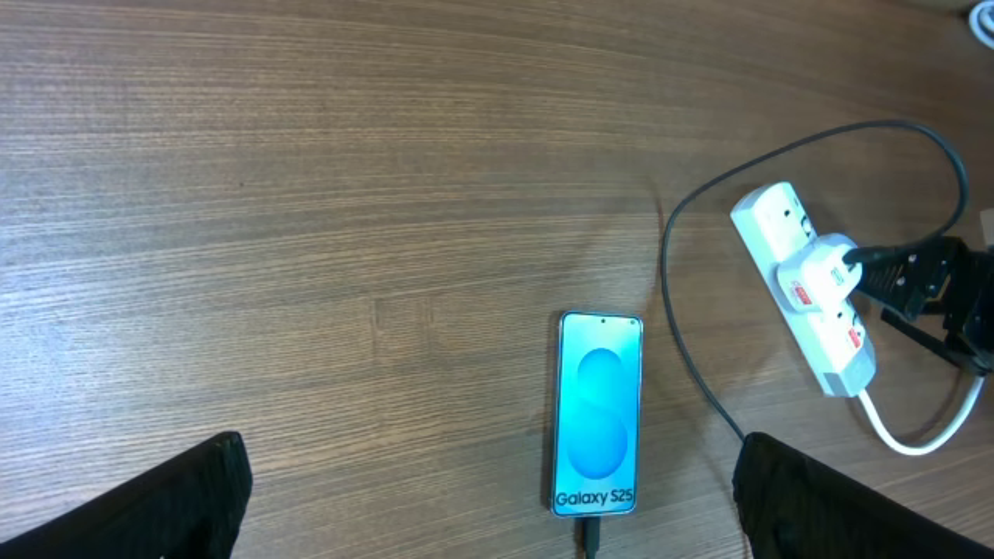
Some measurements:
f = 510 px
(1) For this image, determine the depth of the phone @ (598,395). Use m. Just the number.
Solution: 0.368
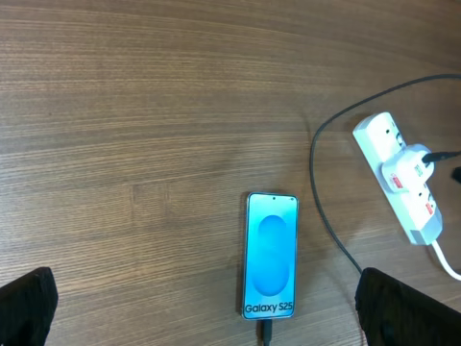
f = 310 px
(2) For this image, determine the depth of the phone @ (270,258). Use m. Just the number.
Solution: 0.366
